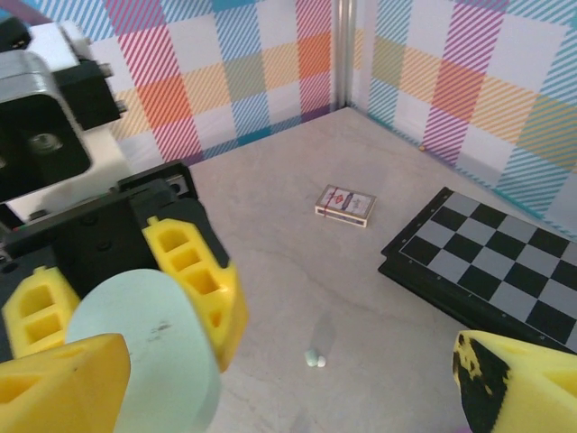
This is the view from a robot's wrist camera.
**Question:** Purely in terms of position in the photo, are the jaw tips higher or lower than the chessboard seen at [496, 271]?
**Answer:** Lower.

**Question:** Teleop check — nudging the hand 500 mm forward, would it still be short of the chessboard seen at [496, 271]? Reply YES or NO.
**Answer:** NO.

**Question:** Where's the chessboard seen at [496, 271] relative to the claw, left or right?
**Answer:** Right.

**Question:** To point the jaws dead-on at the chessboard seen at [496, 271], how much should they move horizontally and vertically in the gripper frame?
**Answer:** 265 mm right; 184 mm down.

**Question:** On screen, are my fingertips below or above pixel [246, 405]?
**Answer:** Above.

